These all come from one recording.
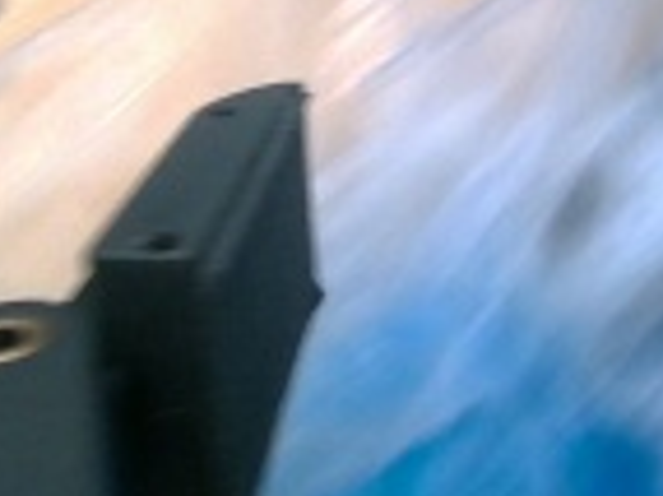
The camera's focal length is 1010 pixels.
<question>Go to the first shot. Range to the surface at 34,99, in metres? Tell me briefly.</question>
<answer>Close to 0.444 m.</answer>
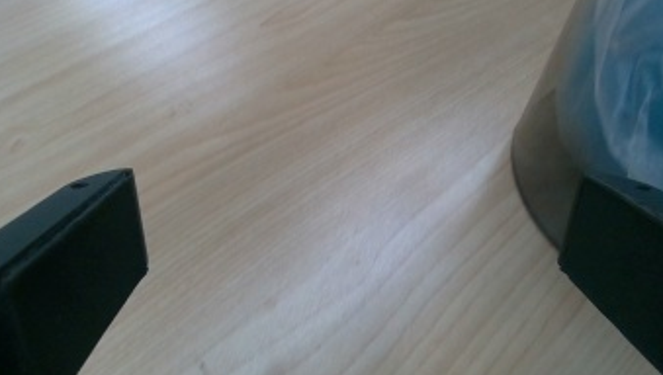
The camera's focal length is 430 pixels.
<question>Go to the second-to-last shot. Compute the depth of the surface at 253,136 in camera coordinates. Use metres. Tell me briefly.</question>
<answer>Estimated at 0.103 m.</answer>
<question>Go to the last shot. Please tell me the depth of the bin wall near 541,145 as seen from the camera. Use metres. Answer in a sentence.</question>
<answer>The camera is 0.188 m from the bin wall near 541,145.</answer>
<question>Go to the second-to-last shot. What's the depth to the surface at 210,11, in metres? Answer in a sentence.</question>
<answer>It's 0.470 m away.</answer>
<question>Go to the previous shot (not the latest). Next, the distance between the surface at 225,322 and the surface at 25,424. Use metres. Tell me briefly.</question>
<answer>Roughly 0.018 m.</answer>
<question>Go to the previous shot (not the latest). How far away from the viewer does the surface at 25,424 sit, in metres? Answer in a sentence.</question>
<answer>The camera is 0.073 m from the surface at 25,424.</answer>
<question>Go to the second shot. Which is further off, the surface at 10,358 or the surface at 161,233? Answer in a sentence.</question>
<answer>The surface at 161,233 is more distant.</answer>
